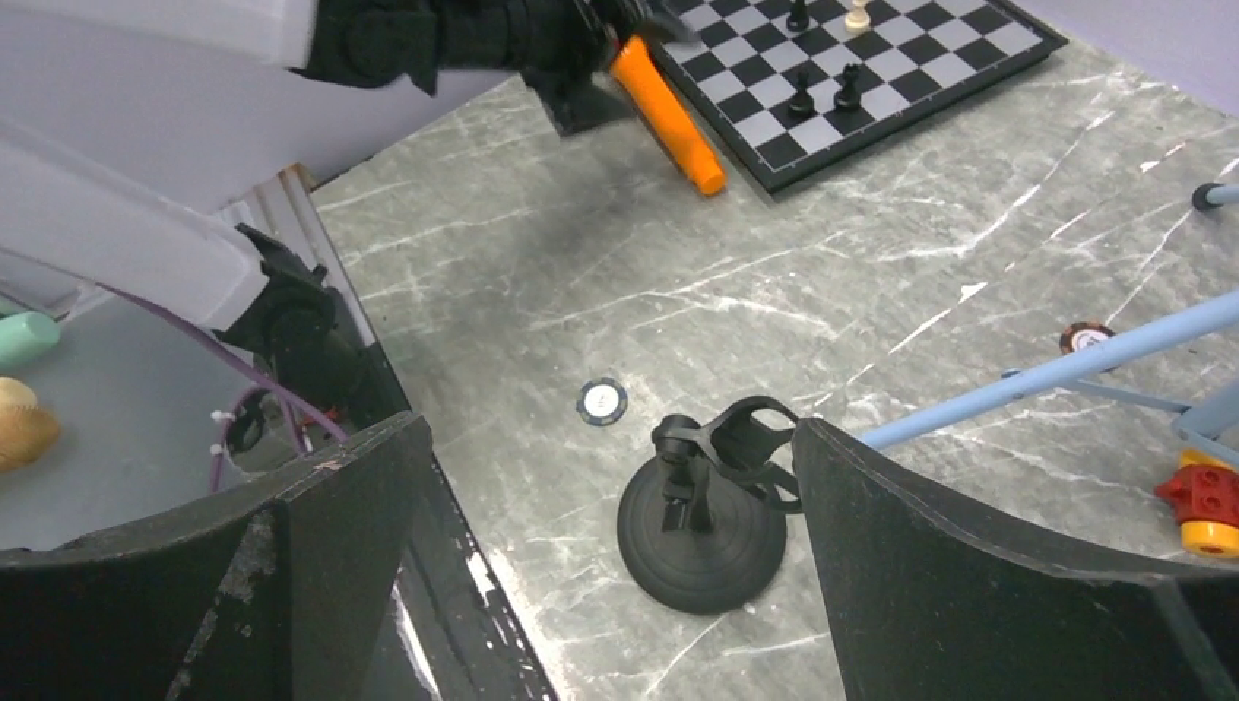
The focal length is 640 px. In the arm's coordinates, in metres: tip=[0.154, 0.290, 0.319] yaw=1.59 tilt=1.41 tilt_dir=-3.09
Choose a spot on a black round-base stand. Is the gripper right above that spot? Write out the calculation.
Black round-base stand: at (681, 511)
Spot straight below the gripper: (711, 613)
Gap right in the image ~ -0.002 m
Gap up in the image ~ 0.026 m
Image right, in the arm's axes = (cos(yaw), sin(yaw)) = (cos(1.59), sin(1.59)) = (-0.019, 1.000)
Image up, in the arm's axes = (-sin(yaw), cos(yaw)) = (-1.000, -0.019)
Move = gap right * image right + gap up * image up = -0.002 * (-0.019, 1.000) + 0.026 * (-1.000, -0.019) = (-0.026, -0.002) m
Goal = tip + move = (0.154, 0.290) + (-0.026, -0.002) = (0.128, 0.288) m
Length of the move = sqrt((-0.026)**2 + (-0.002)**2) = 0.026 m
Lined up (within 0.02 m)? 0.026 >= 0.02, so no
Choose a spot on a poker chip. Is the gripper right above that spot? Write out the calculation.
Poker chip: at (604, 397)
Spot straight below the gripper: (711, 613)
Gap right in the image ~ -0.074 m
Gap up in the image ~ 0.160 m
Image right, in the arm's axes = (cos(yaw), sin(yaw)) = (cos(1.59), sin(1.59)) = (-0.019, 1.000)
Image up, in the arm's axes = (-sin(yaw), cos(yaw)) = (-1.000, -0.019)
Move = gap right * image right + gap up * image up = -0.074 * (-0.019, 1.000) + 0.160 * (-1.000, -0.019) = (-0.159, -0.077) m
Goal = tip + move = (0.154, 0.290) + (-0.159, -0.077) = (-0.005, 0.213) m
Length of the move = sqrt((-0.159)**2 + (-0.077)**2) = 0.177 m
Lined up (within 0.02 m)? 0.177 >= 0.02, so no
